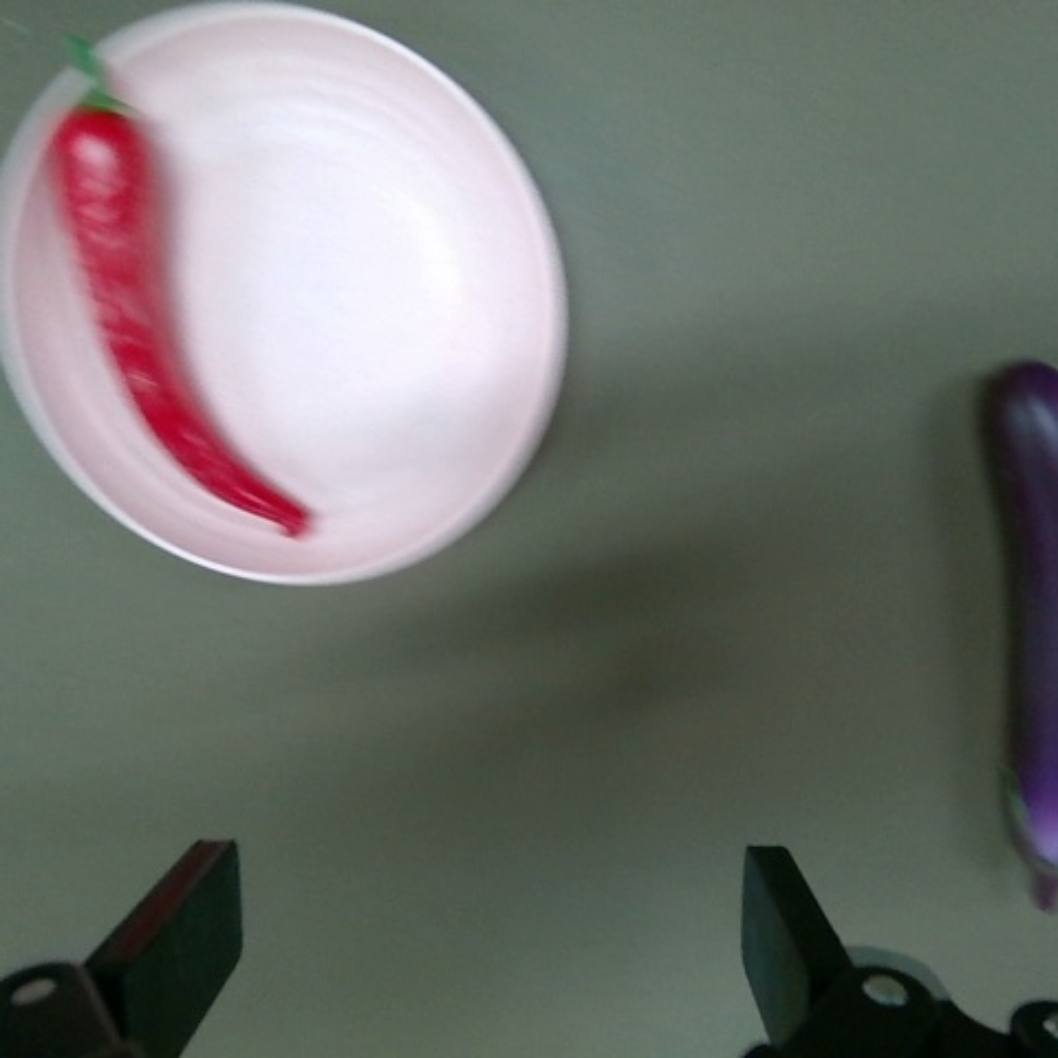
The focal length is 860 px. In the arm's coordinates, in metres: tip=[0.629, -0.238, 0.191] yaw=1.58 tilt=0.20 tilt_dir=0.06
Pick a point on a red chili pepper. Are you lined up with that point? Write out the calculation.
Red chili pepper: pixel (104, 155)
Where the gripper would land: (517, 555)
Error right in the picture ≈ -0.132 m
Error up in the picture ≈ 0.152 m
Picture right, in the arm's axes = (cos(yaw), sin(yaw)) = (cos(1.58), sin(1.58)) = (-0.009, 1.000)
Picture up, in the arm's axes = (-sin(yaw), cos(yaw)) = (-1.000, -0.009)
Move = error right × picture right + error up × picture up = -0.132 × (-0.009, 1.000) + 0.152 × (-1.000, -0.009) = (-0.151, -0.133) m
Goal = tip + move = (0.629, -0.238) + (-0.151, -0.133) = (0.478, -0.371) m
Length of the move = √((-0.151)² + (-0.133)²) = 0.201 m
Lined up (within 0.02 m)? 0.201 ≥ 0.02, so no
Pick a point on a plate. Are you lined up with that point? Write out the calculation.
Plate: pixel (369, 287)
Where the gripper would land: (517, 555)
Error right in the picture ≈ -0.052 m
Error up in the picture ≈ 0.106 m
Picture right, in the arm's axes = (cos(yaw), sin(yaw)) = (cos(1.58), sin(1.58)) = (-0.009, 1.000)
Picture up, in the arm's axes = (-sin(yaw), cos(yaw)) = (-1.000, -0.009)
Move = error right × picture right + error up × picture up = -0.052 × (-0.009, 1.000) + 0.106 × (-1.000, -0.009) = (-0.106, -0.053) m
Goal = tip + move = (0.629, -0.238) + (-0.106, -0.053) = (0.523, -0.291) m
Length of the move = √((-0.106)² + (-0.053)²) = 0.119 m
Lined up (within 0.02 m)? 0.119 ≥ 0.02, so no
